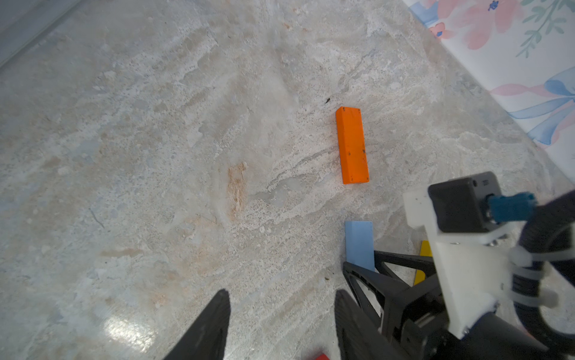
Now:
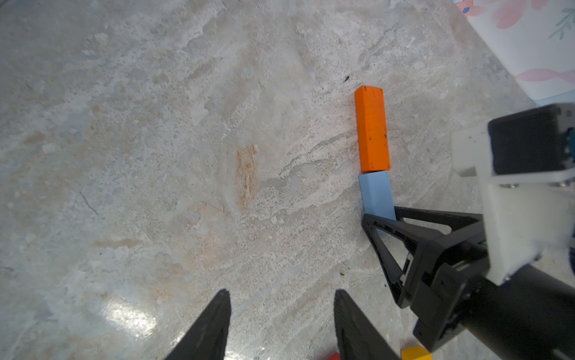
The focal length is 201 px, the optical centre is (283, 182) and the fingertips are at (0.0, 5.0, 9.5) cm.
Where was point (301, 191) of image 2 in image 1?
[287, 203]
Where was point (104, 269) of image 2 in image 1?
[109, 276]
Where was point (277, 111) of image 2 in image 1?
[264, 132]
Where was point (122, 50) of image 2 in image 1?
[127, 84]
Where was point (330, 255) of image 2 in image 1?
[315, 261]
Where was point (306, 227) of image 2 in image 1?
[292, 236]
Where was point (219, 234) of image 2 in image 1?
[212, 243]
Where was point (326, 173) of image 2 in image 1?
[310, 186]
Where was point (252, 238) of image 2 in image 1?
[242, 246]
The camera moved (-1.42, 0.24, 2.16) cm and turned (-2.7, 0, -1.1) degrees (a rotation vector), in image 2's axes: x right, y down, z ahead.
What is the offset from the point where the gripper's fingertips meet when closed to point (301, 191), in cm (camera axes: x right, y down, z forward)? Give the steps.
Match in image 1: (287, 203)
Lens distortion: small
Without the rotation = (287, 203) rotated by (2.7, 0, 1.1) degrees = (287, 194)
Parallax in x = 287 - 301 = -14 px
Pixels from centre = 287 - 283 = 4 px
Depth = (focal length * move right - pixels from centre * move ahead) / parallax = (201 * (-1.42) - 4 * 2.16) / (-14) = (-285.42 - 8.64) / (-14) = -294.06 / (-14) = 21.0 cm
Right of the camera = (x - centre x) * depth / focal length = (301 - 283) * 21.0 / 201 = 1.9 cm
Down from the camera = (y - centre y) * depth / focal length = (191 - 182) * 21.0 / 201 = 0.9 cm
Offset = (right, down, depth) - fingertips = (1.9, 0.9, 21.0) - (0.0, 5.0, 9.5) = (1.9, -4.1, 11.5) cm
Would the fingertips close on that exact spot? no
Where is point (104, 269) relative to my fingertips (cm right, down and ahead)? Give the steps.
Match in image 1: (109, 276)
Lens distortion: small
Without the rotation = (109, 276) rotated by (2.7, 0, 1.1) degrees = (111, 261)
Parallax in y = 261 - 269 = -8 px, too small to triangulate
Estimated depth ~ 14.5 cm
Right of the camera ~ -12.9 cm
Down from the camera ~ 5.8 cm
Offset = (right, down, depth) - fingertips = (-12.9, 5.8, 14.5) - (0.0, 5.0, 9.5) = (-12.9, 0.8, 5.0) cm
Would the fingertips close on that exact spot? no
